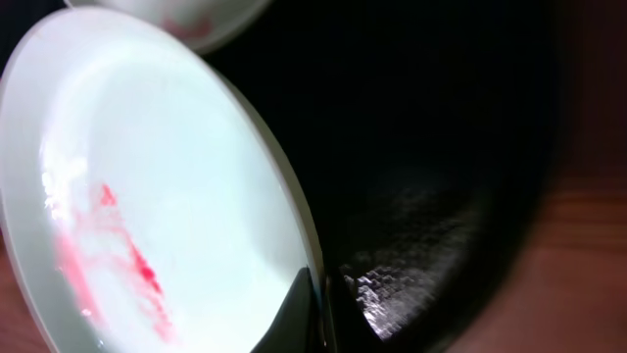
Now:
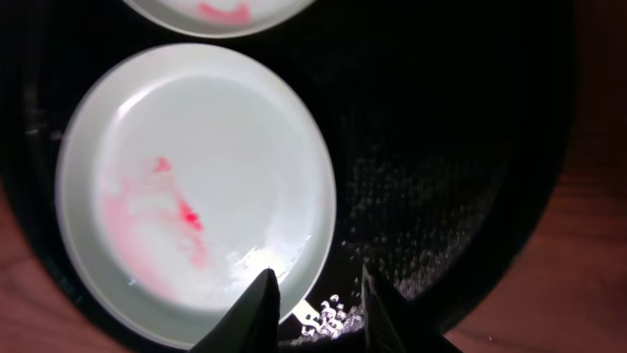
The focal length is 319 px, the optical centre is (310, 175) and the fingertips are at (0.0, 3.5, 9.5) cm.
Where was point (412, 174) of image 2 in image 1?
[394, 183]
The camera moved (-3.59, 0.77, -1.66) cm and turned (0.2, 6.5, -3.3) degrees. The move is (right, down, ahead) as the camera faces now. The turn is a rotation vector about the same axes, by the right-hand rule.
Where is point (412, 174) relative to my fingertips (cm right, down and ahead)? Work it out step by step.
Same point in image 1: (394, 183)
Lens distortion: small
Without the rotation = (394, 183) rotated by (-0.2, -6.5, 3.3) degrees = (356, 188)
Disparity in x = 356 - 412 = -56 px
Pixels from centre = 356 - 310 = 46 px
Depth = (focal length * move right - pixels from centre * move ahead) / disparity = (319 * (-3.59) - 46 * (-1.66)) / (-56) = (-1145.21 - (-76.36)) / (-56) = -1068.85 / (-56) = 19.1 cm
Right of the camera = (x - centre x) * depth / focal length = (412 - 310) * 19.1 / 319 = 6.1 cm
Down from the camera = (y - centre y) * depth / focal length = (174 - 175) * 19.1 / 319 = -0.1 cm
Offset = (right, down, depth) - fingertips = (6.1, -0.1, 19.1) - (0.0, 3.5, 9.5) = (6.1, -3.6, 9.6) cm
Would the fingertips close on that exact spot? no
